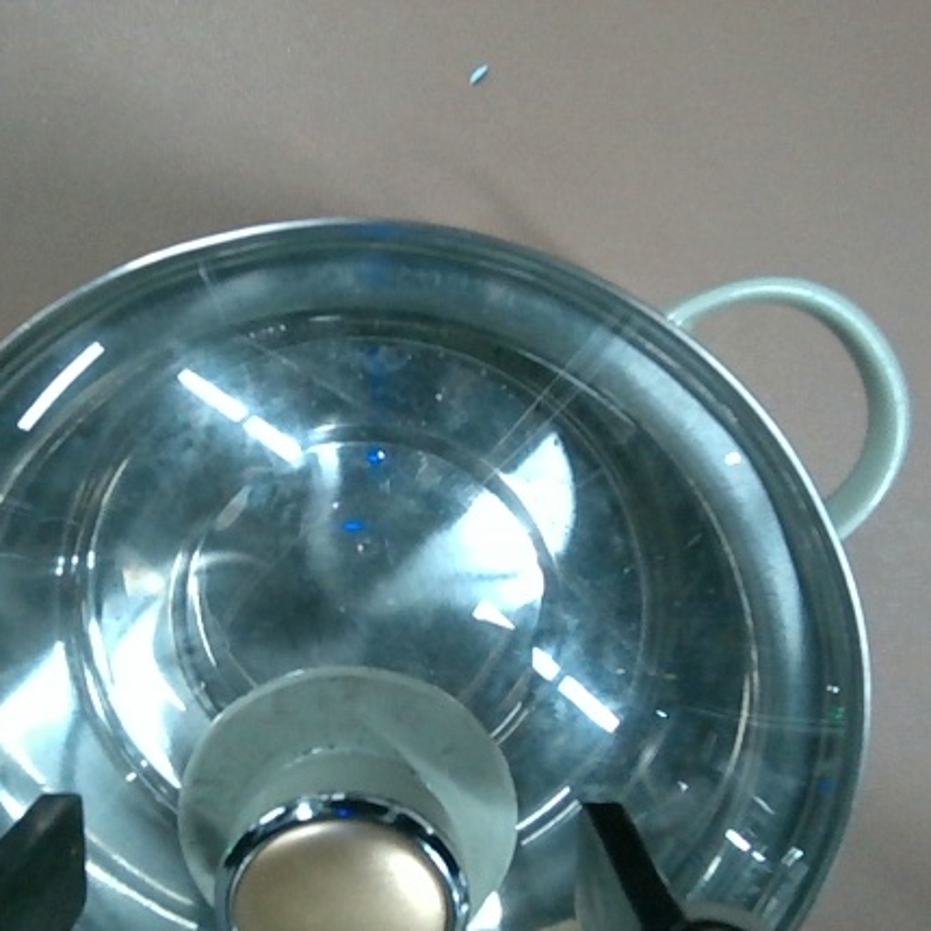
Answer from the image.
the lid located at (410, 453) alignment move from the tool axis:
0.018m right, 0.077m up.
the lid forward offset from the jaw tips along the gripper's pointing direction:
0.122m.
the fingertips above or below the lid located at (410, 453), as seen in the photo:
Below.
